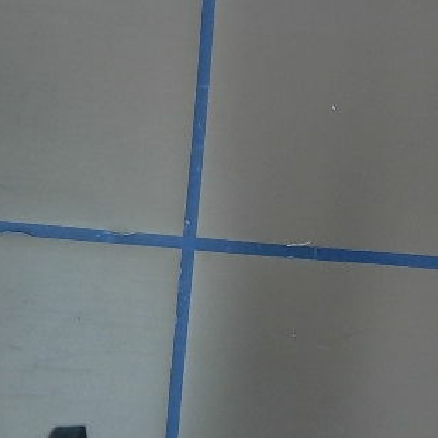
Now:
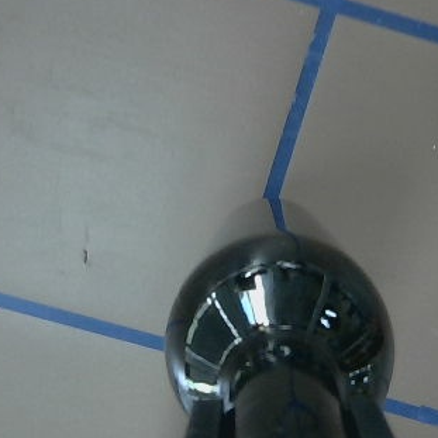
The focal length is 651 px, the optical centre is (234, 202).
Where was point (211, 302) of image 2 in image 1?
out of view
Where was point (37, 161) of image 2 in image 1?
out of view
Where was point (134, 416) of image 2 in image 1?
out of view
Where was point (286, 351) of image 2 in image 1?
out of view
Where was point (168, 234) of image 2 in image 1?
out of view
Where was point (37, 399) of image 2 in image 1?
out of view
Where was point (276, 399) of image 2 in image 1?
moved
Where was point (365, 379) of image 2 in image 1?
moved
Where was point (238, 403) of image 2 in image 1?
out of view
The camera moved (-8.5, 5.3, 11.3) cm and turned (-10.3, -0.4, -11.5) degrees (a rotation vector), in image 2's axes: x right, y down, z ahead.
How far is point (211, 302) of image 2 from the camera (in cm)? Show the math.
In image 1: out of view, so can't triangulate
Estimated depth ≈ 19.5 cm
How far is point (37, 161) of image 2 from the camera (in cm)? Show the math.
In image 1: out of view, so can't triangulate
Estimated depth ≈ 40.8 cm
